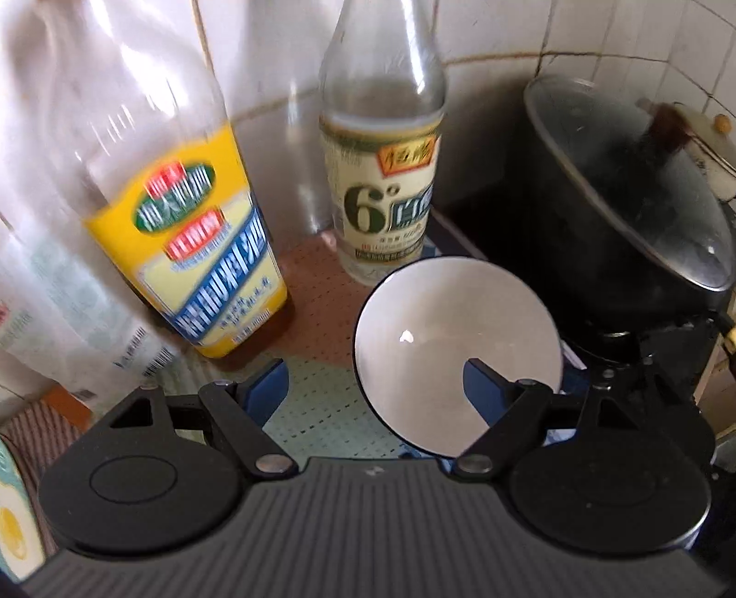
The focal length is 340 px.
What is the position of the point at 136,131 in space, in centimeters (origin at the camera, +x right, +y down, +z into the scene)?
(-8.5, -5.5, 9.3)

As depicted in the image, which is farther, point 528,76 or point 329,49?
point 528,76

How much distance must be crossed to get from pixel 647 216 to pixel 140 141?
0.276 m

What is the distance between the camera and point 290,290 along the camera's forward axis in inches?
10.12

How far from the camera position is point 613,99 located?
8.76 inches

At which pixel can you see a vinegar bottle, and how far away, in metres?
(387, 203), 0.184 metres

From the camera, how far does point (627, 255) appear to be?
6.66 inches

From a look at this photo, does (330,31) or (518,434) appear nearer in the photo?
(518,434)

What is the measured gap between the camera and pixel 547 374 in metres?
0.158

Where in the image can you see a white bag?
(55, 322)

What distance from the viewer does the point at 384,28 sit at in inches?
4.71

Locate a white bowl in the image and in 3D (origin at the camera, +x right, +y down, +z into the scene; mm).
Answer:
[442, 341], at (43, 35, 203)

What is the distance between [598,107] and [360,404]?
12.01 inches

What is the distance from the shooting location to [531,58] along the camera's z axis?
0.824 ft

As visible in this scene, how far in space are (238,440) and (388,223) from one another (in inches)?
6.11

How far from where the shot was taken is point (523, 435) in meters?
0.067

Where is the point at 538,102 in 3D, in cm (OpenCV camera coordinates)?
(13.0, -14.1, 21.6)

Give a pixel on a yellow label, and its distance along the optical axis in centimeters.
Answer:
(193, 258), 14.3 centimeters

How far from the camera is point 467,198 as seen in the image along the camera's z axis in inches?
13.96

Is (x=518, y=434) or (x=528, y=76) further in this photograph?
(x=528, y=76)

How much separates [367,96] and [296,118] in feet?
0.237
